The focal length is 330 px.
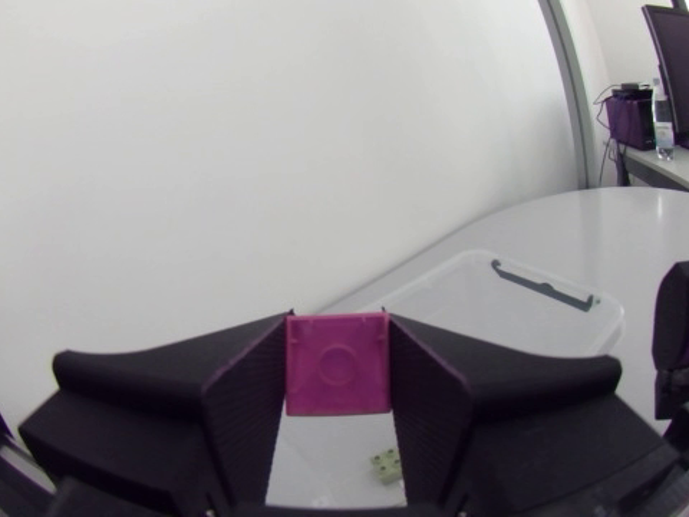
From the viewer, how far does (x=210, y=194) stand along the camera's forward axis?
0.52m

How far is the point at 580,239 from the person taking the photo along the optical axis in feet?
1.81

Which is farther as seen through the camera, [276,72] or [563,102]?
[563,102]

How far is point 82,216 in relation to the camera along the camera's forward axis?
418mm

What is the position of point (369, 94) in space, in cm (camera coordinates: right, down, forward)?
(5.4, -34.1, 61.6)

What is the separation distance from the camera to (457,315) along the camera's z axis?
0.33m

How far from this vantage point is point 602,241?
508mm

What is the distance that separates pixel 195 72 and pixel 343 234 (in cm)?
42.7

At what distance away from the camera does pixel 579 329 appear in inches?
8.72

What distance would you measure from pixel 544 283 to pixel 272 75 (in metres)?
0.54

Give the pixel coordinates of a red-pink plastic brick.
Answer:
(338, 364)

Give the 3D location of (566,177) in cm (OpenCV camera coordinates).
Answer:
(91.4, -31.3, 108.1)

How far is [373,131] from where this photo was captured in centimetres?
64.0

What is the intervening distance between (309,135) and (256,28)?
9.41 inches

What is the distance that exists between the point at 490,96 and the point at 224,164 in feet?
2.45

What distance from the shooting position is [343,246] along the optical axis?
26.39 inches

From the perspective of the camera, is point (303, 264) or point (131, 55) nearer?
point (131, 55)

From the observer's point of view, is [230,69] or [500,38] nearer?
[230,69]
